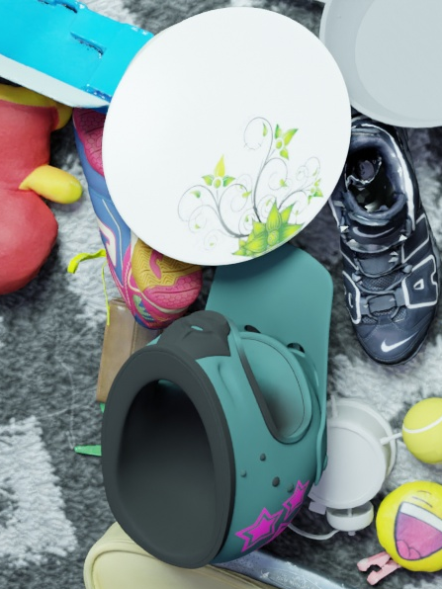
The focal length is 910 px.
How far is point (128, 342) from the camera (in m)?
0.94
